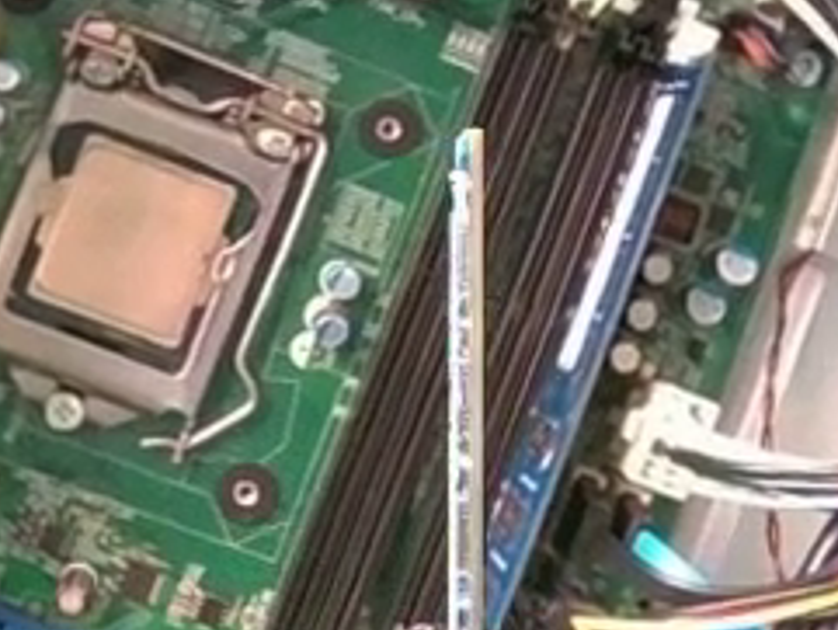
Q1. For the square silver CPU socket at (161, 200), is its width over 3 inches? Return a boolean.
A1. False

